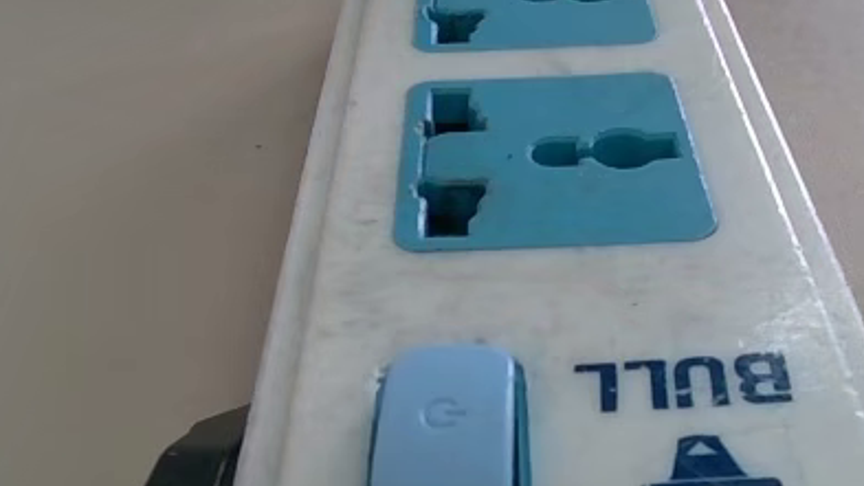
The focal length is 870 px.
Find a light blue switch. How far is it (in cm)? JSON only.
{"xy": [445, 438], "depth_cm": 6.5}
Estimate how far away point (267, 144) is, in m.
0.162
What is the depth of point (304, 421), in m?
0.071
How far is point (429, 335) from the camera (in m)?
0.077
